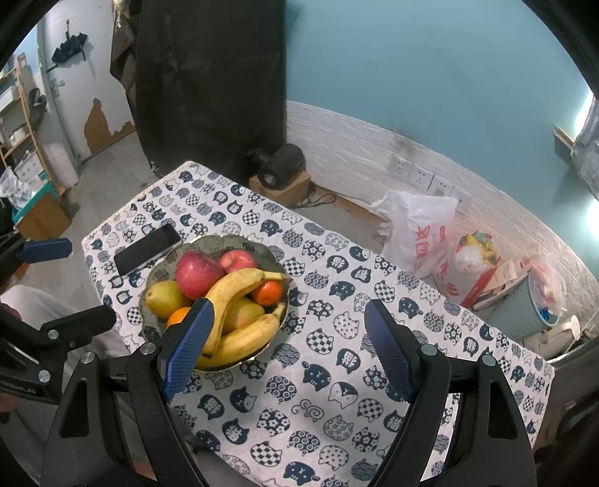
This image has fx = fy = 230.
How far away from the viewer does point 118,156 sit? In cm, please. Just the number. 157.3
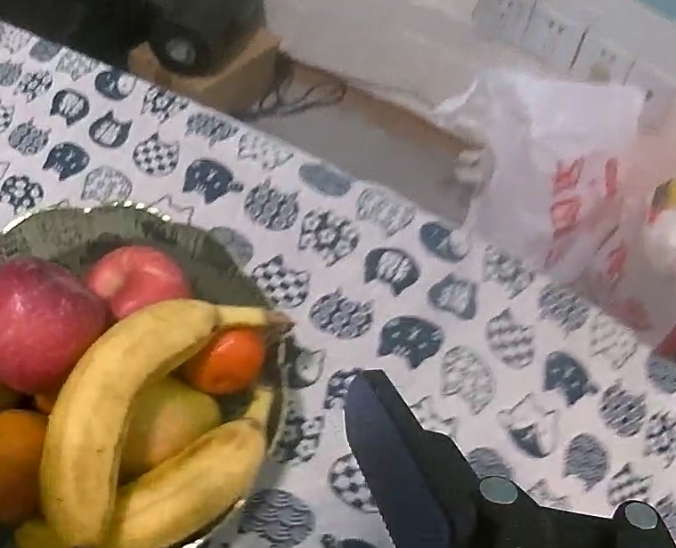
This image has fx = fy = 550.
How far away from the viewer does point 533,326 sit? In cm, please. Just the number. 37.3
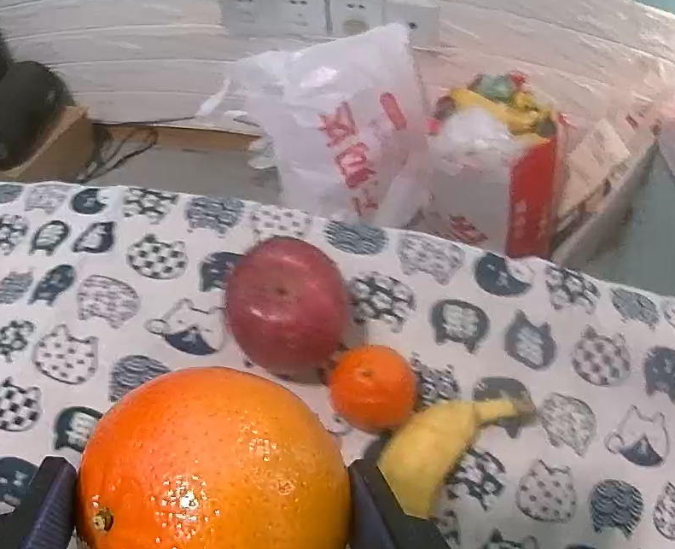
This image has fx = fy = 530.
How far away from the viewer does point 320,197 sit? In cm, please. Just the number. 75.1
